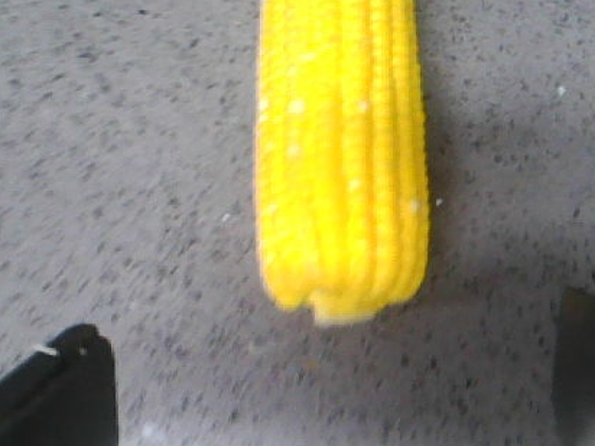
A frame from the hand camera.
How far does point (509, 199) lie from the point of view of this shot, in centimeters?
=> 23.7 cm
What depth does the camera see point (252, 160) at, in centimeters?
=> 24.1 cm
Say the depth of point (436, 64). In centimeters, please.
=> 24.6 cm
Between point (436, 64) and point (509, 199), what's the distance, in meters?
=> 0.054 m
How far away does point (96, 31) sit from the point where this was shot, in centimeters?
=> 25.0 cm
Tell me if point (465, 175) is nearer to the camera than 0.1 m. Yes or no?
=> no
